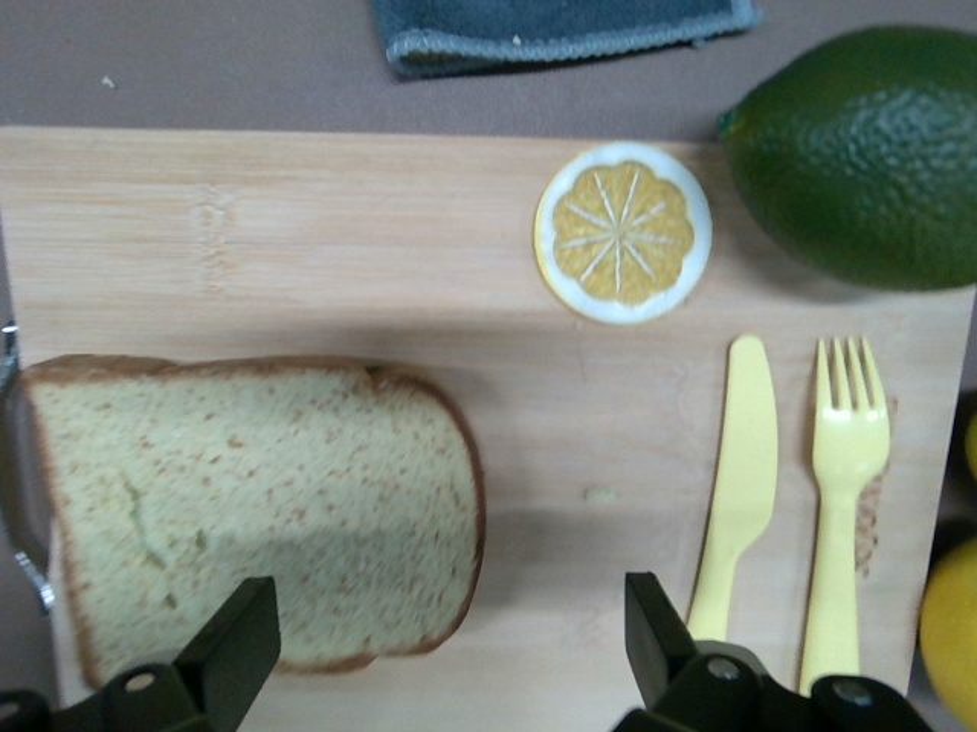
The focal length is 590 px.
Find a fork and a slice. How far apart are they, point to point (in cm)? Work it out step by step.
Fork: pixel (844, 488), depth ~ 20.7 cm
Slice: pixel (258, 510), depth ~ 19.5 cm
Offset in the image plane ~ 20.2 cm
Depth offset = 20.7 - 19.5 = 1.2 cm
Distance = sqrt(offset in the image plane**2 + depth offset**2) = sqrt(20.2**2 + 1.2**2) = 20.2 cm
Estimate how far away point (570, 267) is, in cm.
19.5
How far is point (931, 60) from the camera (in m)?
0.136
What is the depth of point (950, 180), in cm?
13.6
